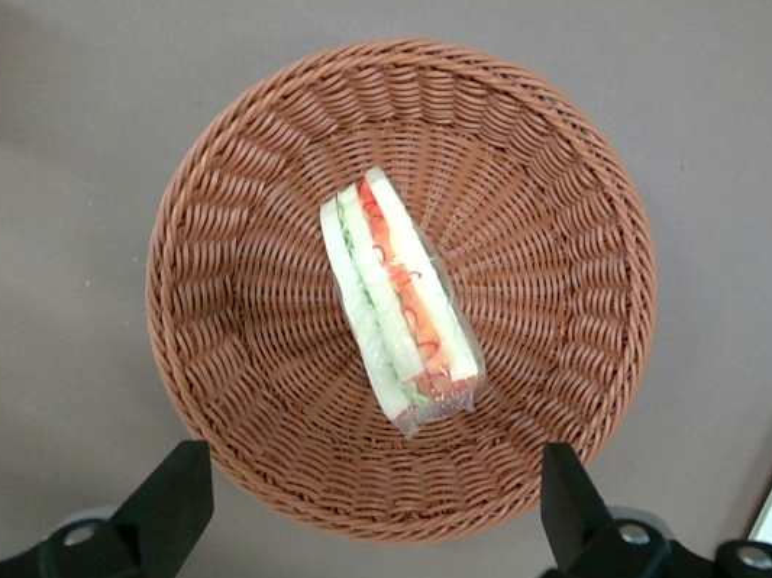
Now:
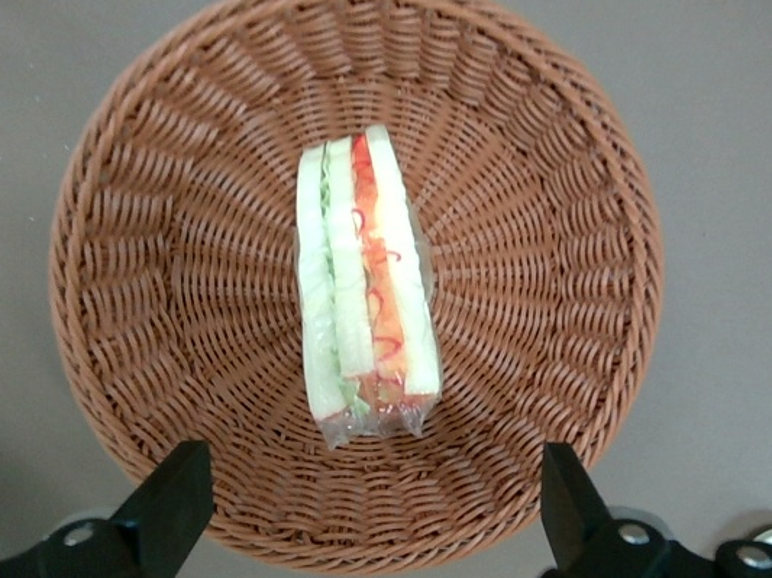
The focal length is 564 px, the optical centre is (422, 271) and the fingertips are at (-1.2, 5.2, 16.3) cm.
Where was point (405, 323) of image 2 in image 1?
[437, 327]
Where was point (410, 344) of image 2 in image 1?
[446, 342]
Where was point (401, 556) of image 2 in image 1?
[496, 511]
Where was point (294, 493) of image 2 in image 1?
[396, 483]
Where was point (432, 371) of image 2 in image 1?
[469, 358]
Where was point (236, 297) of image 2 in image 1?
[303, 339]
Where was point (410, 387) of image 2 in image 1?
[455, 375]
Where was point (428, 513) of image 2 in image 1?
[508, 471]
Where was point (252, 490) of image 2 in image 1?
[361, 489]
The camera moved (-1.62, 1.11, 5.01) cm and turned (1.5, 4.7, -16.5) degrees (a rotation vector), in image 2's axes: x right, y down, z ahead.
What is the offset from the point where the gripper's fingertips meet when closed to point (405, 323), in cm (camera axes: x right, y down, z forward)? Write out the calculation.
Same point in image 1: (437, 327)
Lens distortion: small
Corrected for the turn = (437, 327) rotated by (-1.5, -4.7, 16.5) degrees = (373, 337)
Disparity in x = 373 - 405 = -32 px
Pixels from centre = 373 - 422 = -49 px
Depth = (focal length * move right - pixels from centre * move ahead) / disparity = (564 * (-1.62) - (-49) * 5.01) / (-32) = (-913.68 - (-245.49)) / (-32) = -668.19 / (-32) = 20.9 cm
Right of the camera = (x - centre x) * depth / focal length = (405 - 422) * 20.9 / 564 = -0.6 cm
Down from the camera = (y - centre y) * depth / focal length = (323 - 271) * 20.9 / 564 = 1.9 cm
Offset = (right, down, depth) - fingertips = (-0.6, 1.9, 20.9) - (-1.2, 5.2, 16.3) = (0.6, -3.3, 4.6) cm
Between the fingers? no
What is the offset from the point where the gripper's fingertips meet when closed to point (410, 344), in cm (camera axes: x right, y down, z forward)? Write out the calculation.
Same point in image 1: (446, 342)
Lens distortion: small
Corrected for the turn = (446, 342) rotated by (-1.5, -4.7, 16.5) degrees = (377, 354)
Disparity in x = 377 - 410 = -33 px
Pixels from centre = 377 - 422 = -45 px
Depth = (focal length * move right - pixels from centre * move ahead) / disparity = (564 * (-1.62) - (-45) * 5.01) / (-33) = (-913.68 - (-225.45)) / (-33) = -688.23 / (-33) = 20.9 cm
Right of the camera = (x - centre x) * depth / focal length = (410 - 422) * 20.9 / 564 = -0.4 cm
Down from the camera = (y - centre y) * depth / focal length = (344 - 271) * 20.9 / 564 = 2.7 cm
Offset = (right, down, depth) - fingertips = (-0.4, 2.7, 20.9) - (-1.2, 5.2, 16.3) = (0.8, -2.5, 4.6) cm
Between the fingers? no
